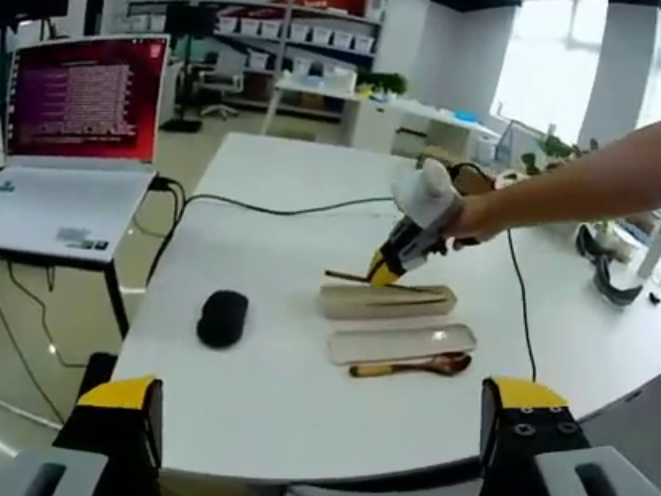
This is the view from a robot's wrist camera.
Query: Please tell me the depth of the spot at (378,92) as seen from the camera. A rough figure will do.
Result: 3.5 meters.
Query: Please tell me the depth of the spot at (160,4) as seen from the camera. A rough figure will do.
Result: 4.4 meters.
Query: Please tell me the depth of the spot at (517,120) as seen from the camera. A rough figure will do.
Result: 3.7 meters.
